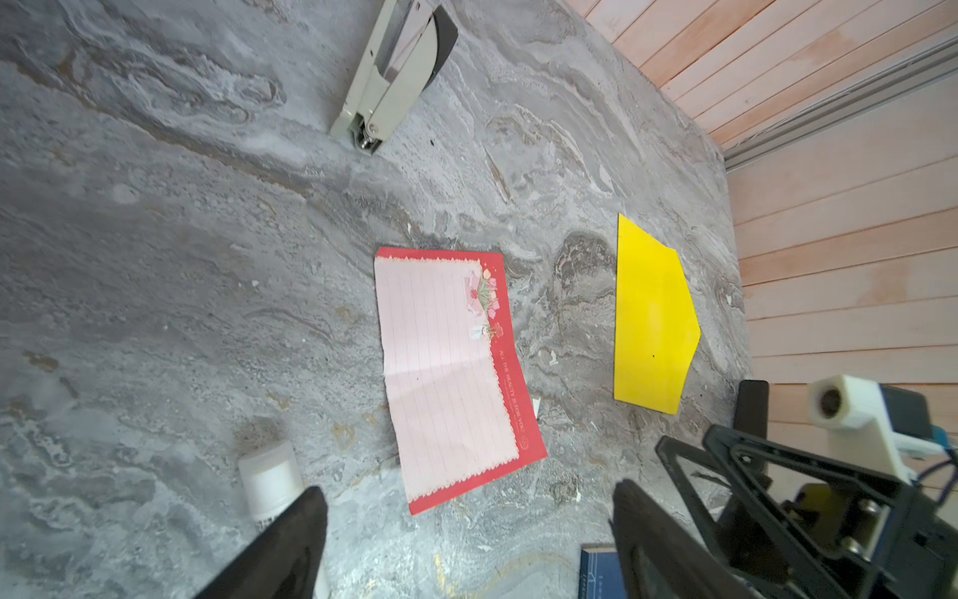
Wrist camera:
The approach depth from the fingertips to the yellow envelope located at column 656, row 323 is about 32 centimetres.
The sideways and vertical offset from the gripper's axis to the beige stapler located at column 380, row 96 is 6 centimetres to the left and 11 centimetres up.
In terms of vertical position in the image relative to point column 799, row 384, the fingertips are further down.
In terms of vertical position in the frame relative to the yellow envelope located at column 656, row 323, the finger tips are further down.
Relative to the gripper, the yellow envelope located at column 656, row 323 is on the right.
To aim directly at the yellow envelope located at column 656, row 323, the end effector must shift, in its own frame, down.
